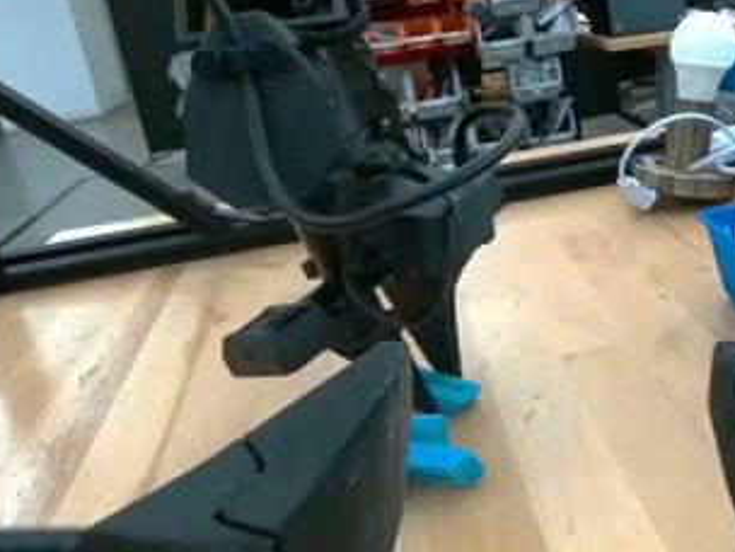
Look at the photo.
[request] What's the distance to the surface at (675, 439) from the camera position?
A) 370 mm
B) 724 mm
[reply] A
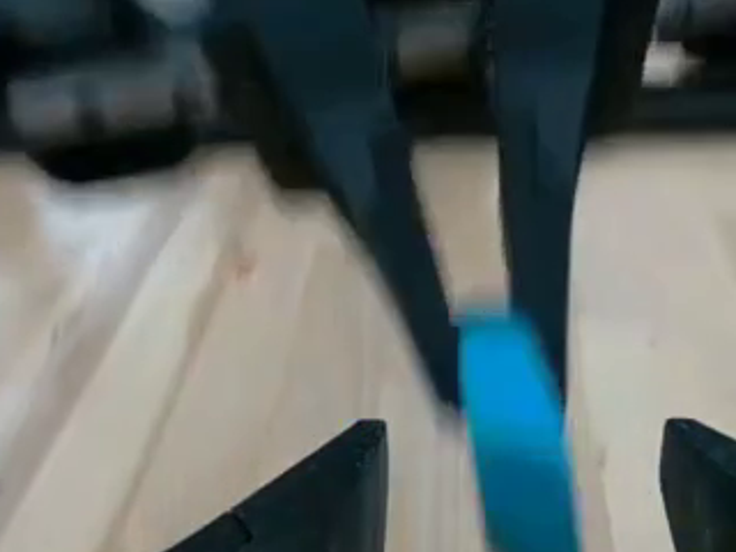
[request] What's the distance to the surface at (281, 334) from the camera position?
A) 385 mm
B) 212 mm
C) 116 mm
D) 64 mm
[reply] A
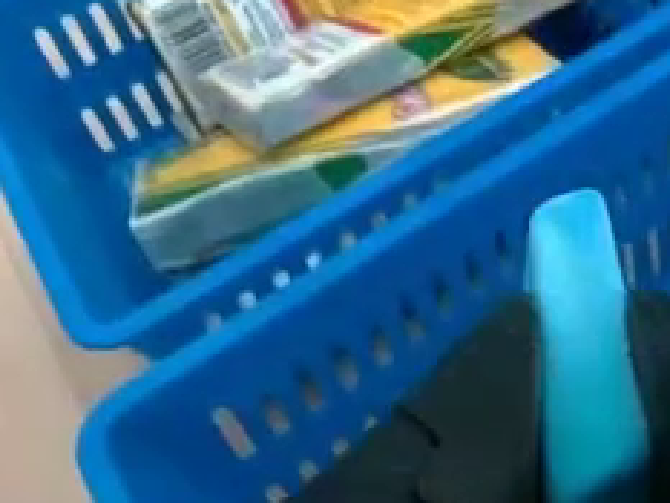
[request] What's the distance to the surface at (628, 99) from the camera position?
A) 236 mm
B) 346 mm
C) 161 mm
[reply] C
